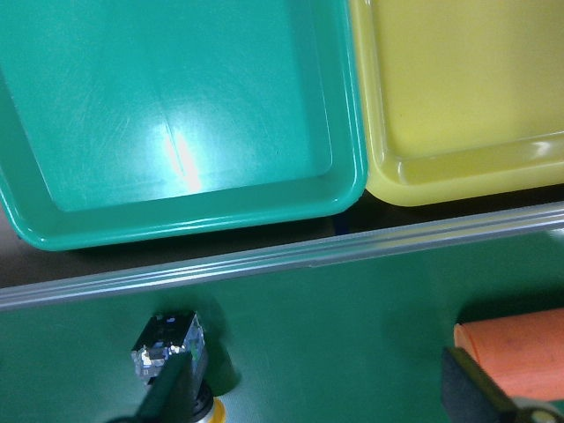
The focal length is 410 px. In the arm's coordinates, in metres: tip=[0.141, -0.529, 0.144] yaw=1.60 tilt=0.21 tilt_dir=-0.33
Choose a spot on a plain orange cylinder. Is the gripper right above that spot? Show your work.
Plain orange cylinder: at (517, 348)
Going straight down, the gripper lands at: (314, 268)
Error right in the image ~ 0.107 m
Error up in the image ~ -0.034 m
Image right, in the arm's axes = (cos(yaw), sin(yaw)) = (cos(1.60), sin(1.60)) = (-0.029, 1.000)
Image up, in the arm's axes = (-sin(yaw), cos(yaw)) = (-1.000, -0.029)
Move = error right * image right + error up * image up = 0.107 * (-0.029, 1.000) + (-0.034) * (-1.000, -0.029) = (0.031, 0.108) m
New position = tip + move = (0.141, -0.529) + (0.031, 0.108) = (0.172, -0.421) m
Length of the move = sqrt(0.031**2 + 0.108**2) = 0.112 m
Lined up (within 0.02 m)? 0.112 >= 0.02, so no
